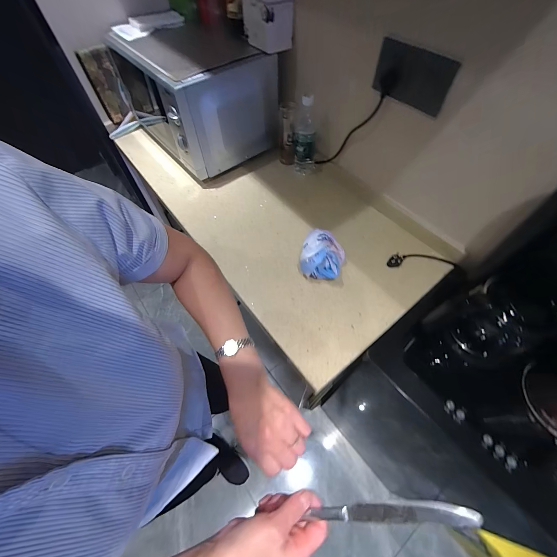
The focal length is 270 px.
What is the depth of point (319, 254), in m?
0.61
